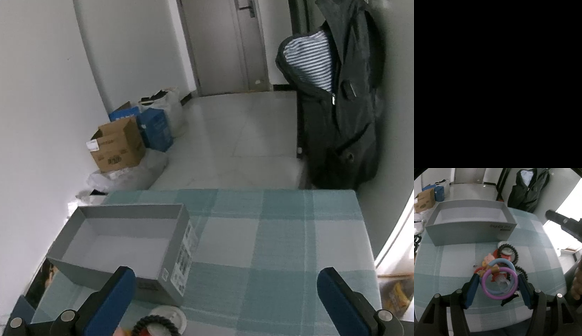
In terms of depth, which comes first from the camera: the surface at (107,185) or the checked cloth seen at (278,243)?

the checked cloth seen at (278,243)

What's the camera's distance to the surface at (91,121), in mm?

around 1125 millimetres

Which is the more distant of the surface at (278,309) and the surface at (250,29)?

the surface at (250,29)

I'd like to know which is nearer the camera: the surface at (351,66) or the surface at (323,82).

the surface at (351,66)

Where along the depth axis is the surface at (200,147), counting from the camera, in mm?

around 1387 millimetres

